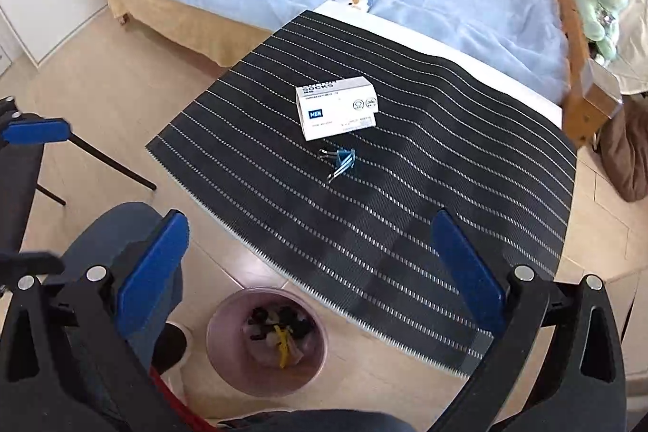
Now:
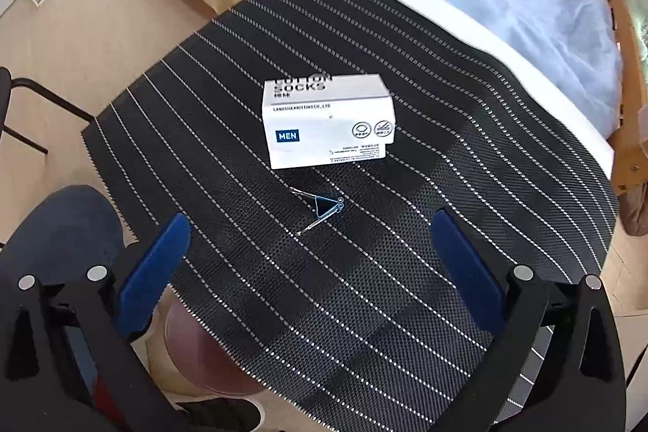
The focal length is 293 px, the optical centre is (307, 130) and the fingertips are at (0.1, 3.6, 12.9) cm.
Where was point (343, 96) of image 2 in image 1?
[345, 87]
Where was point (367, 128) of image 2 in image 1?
[361, 103]
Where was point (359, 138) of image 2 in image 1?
[357, 110]
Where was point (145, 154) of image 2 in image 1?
[208, 151]
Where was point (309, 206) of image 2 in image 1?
[332, 165]
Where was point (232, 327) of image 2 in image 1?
[293, 257]
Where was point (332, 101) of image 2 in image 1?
[339, 90]
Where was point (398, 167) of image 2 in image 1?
[385, 133]
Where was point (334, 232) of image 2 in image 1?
[352, 179]
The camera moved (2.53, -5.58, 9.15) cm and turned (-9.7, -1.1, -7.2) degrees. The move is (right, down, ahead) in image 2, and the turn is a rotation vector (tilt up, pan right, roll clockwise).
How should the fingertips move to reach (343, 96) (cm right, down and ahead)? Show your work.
Same point in image 1: (345, 87)
Lens distortion: small
Without the rotation = (345, 87) rotated by (9.7, 1.1, 7.2) degrees = (361, 40)
Disparity in y = 40 − 96 = -56 px
Pixels from centre = 40 − 130 = -90 px
Depth = (focal length × move down − pixels from centre × move ahead) / disparity = (293 × (-5.58) − (-90) × 9.15) / (-56) = (-1634.94 − (-823.5)) / (-56) = -811.44 / (-56) = 14.5 cm
Right of the camera = (x − centre x) × depth / focal length = (343 − 307) × 14.5 / 293 = 1.8 cm
Down from the camera = (y − centre y) × depth / focal length = (96 − 130) × 14.5 / 293 = -1.7 cm
From the fingertips = (right, down, depth) − fingertips = (1.8, -1.7, 14.5) − (0.1, 3.6, 12.9) = (1.7, -5.3, 1.6) cm
Between the fingers? no
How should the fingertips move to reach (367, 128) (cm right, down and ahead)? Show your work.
Same point in image 1: (361, 103)
Lens distortion: small
Without the rotation = (361, 103) rotated by (9.7, 1.1, 7.2) degrees = (375, 59)
Disparity in y = 59 − 128 = -69 px
Pixels from centre = 59 − 130 = -71 px
Depth = (focal length × move down − pixels from centre × move ahead) / disparity = (293 × (-5.58) − (-71) × 9.15) / (-69) = (-1634.94 − (-649.65)) / (-69) = -985.29 / (-69) = 14.3 cm
Right of the camera = (x − centre x) × depth / focal length = (367 − 307) × 14.3 / 293 = 2.9 cm
Down from the camera = (y − centre y) × depth / focal length = (128 − 130) × 14.3 / 293 = -0.1 cm
From the fingertips = (right, down, depth) − fingertips = (2.9, -0.1, 14.3) − (0.1, 3.6, 12.9) = (2.8, -3.7, 1.4) cm
Between the fingers? no
